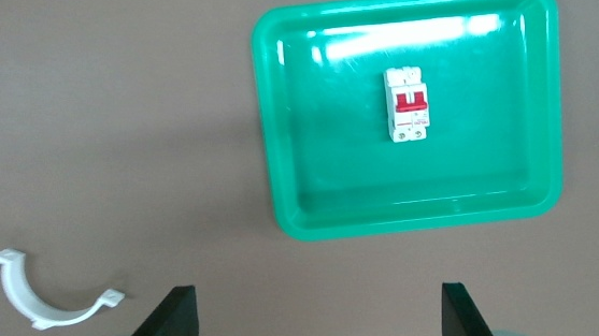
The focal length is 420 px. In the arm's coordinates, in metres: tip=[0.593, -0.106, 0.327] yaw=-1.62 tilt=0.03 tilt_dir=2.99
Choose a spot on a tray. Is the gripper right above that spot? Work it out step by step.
Tray: at (322, 149)
Spot straight below the gripper: (335, 150)
Gap right in the image ≈ -0.016 m
Gap up in the image ≈ 0.001 m
Image right, in the arm's axes = (cos(yaw), sin(yaw)) = (cos(-1.62), sin(-1.62)) = (-0.049, -0.999)
Image up, in the arm's axes = (-sin(yaw), cos(yaw)) = (0.999, -0.049)
Move = gap right × image right + gap up × image up = -0.016 × (-0.049, -0.999) + 0.001 × (0.999, -0.049) = (0.002, 0.016) m
New position = tip + move = (0.593, -0.106) + (0.002, 0.016) = (0.595, -0.090) m
Length of the move = √(0.002² + 0.016²) = 0.016 m
Lined up (within 0.02 m)? 0.016 < 0.02, so yes
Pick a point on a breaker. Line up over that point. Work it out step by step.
Breaker: at (409, 103)
Spot straight below the gripper: (335, 150)
Gap right in the image ≈ 0.076 m
Gap up in the image ≈ 0.058 m
Image right, in the arm's axes = (cos(yaw), sin(yaw)) = (cos(-1.62), sin(-1.62)) = (-0.049, -0.999)
Image up, in the arm's axes = (-sin(yaw), cos(yaw)) = (0.999, -0.049)
Move = gap right × image right + gap up × image up = 0.076 × (-0.049, -0.999) + 0.058 × (0.999, -0.049) = (0.054, -0.079) m
New position = tip + move = (0.593, -0.106) + (0.054, -0.079) = (0.647, -0.185) m
Length of the move = √(0.054² + (-0.079)²) = 0.096 m
Lined up to begin with (within 0.02 m)? 0.096 ≥ 0.02, so no
